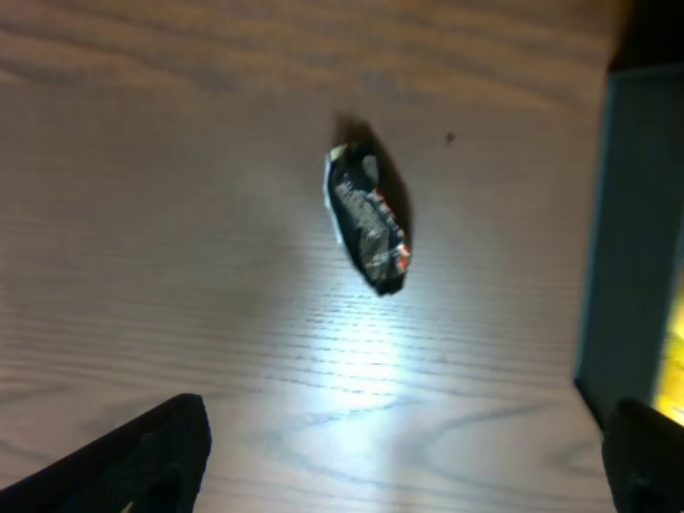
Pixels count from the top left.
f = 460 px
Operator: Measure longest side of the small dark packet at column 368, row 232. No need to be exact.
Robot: 78 mm
